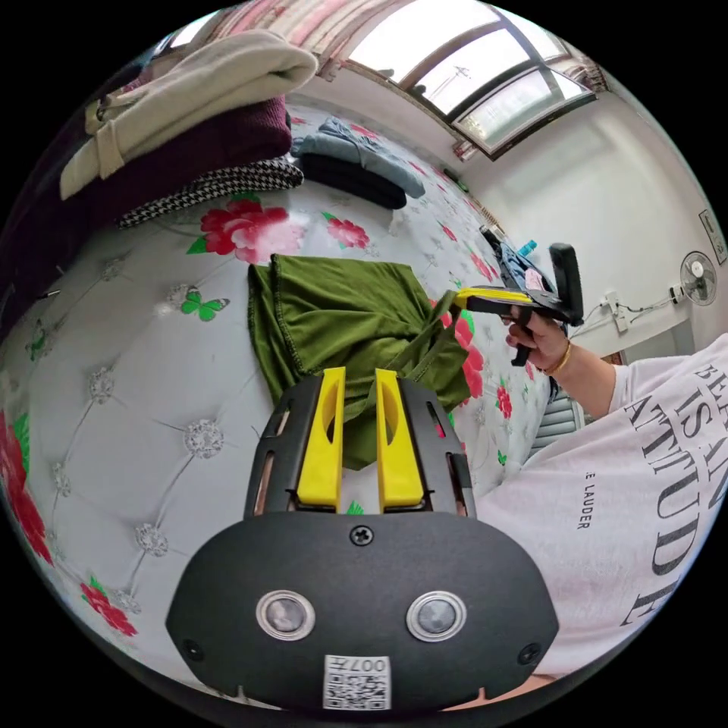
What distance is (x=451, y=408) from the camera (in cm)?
31.2

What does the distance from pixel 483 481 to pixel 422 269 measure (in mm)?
421

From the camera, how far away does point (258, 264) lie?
220 millimetres

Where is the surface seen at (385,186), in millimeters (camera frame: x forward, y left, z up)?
(368, -45, 405)

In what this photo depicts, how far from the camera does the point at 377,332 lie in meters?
0.266

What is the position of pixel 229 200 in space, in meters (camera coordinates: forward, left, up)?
(0.218, 0.203, 0.251)

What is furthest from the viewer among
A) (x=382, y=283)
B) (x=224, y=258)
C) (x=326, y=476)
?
(x=382, y=283)

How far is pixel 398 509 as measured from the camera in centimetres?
6.1

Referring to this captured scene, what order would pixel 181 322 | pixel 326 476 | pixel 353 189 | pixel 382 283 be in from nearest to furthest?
pixel 326 476
pixel 181 322
pixel 382 283
pixel 353 189

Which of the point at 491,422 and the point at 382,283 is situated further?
the point at 491,422

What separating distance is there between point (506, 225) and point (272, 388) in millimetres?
2248

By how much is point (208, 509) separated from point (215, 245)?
282mm

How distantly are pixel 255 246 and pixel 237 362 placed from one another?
0.156 meters

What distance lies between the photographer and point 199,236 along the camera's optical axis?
185 millimetres

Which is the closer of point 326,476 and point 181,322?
point 326,476

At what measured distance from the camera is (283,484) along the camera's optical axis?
0.062 meters

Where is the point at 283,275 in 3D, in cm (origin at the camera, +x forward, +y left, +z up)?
(21.5, 9.1, 10.5)

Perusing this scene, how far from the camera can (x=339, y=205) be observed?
1.114 feet

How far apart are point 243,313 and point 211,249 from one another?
0.104 metres

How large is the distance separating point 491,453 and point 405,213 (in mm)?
606

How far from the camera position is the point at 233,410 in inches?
6.58

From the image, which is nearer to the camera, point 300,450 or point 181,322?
point 300,450

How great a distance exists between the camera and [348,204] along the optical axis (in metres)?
0.357
